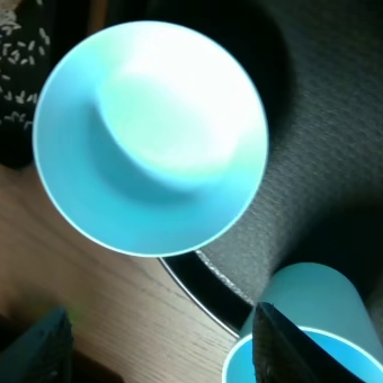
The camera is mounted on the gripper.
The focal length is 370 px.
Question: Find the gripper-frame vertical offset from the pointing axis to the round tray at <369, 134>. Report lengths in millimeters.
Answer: Up by 23 mm

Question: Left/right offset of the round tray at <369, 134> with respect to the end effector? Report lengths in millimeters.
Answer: Right by 110 mm

